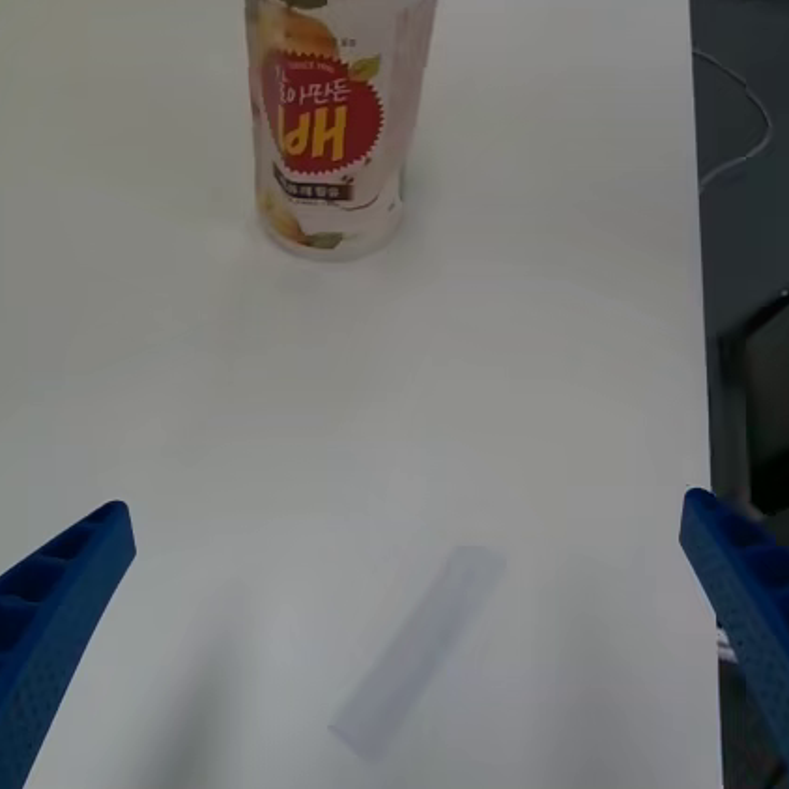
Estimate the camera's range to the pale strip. The scene depth at the pale strip is 255 mm.
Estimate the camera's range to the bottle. The scene depth at the bottle is 225 mm.
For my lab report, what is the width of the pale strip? From the image, the width of the pale strip is estimated at 19 mm.
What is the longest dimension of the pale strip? The physical length of the pale strip comes to roughly 80 mm.
